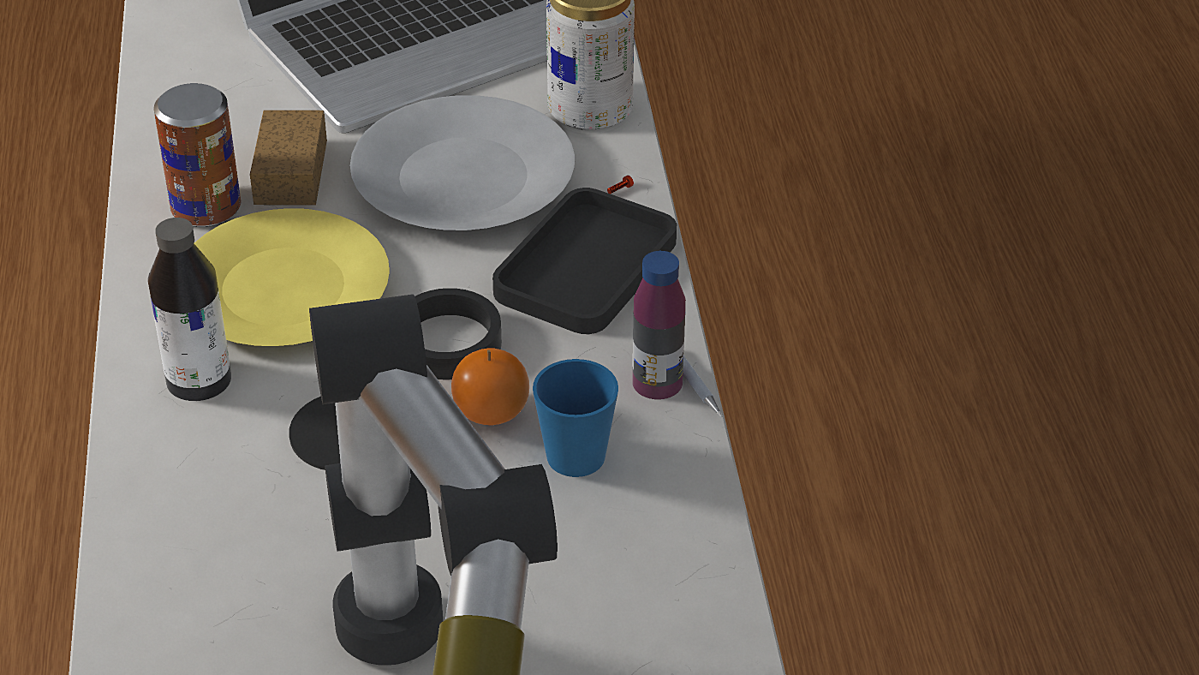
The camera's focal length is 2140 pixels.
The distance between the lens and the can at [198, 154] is 1.9 meters.
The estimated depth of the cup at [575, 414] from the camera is 1.8 meters.
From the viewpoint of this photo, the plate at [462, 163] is 2.1 meters away.
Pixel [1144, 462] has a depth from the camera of 2.8 meters.
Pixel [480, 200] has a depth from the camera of 2.0 meters.
